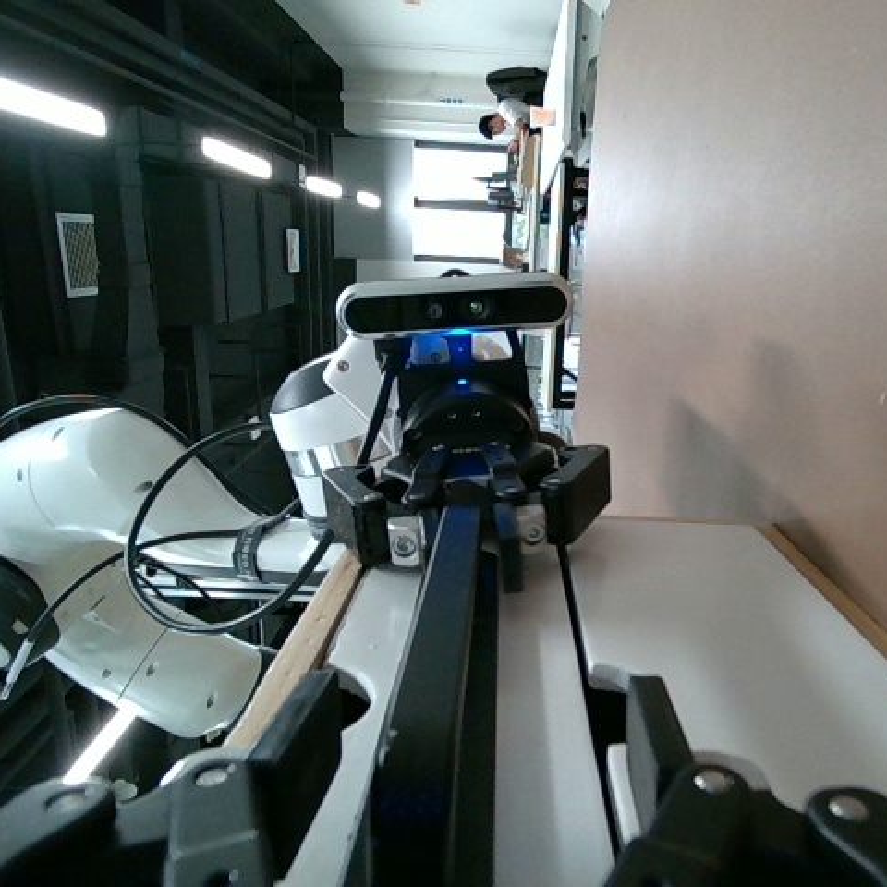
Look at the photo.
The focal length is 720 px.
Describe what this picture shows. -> A sideways view from a wrist camera shows another robot arm's black gripper at a long black bar above a white surface, with an office-like room and a seated person in the background.
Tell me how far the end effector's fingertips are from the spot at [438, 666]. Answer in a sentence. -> The gap from the gripper tips to the spot at [438, 666] is around 1.8 centimetres.
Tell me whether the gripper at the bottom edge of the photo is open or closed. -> The gripper is open, with its two black fingers spread apart.
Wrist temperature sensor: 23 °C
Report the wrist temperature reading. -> 23 °C
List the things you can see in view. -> A white robot arm, black grippers, a camera, a long black bar, cables, a white surface with a wooden edge, ceiling lights, windows, desks and a person.
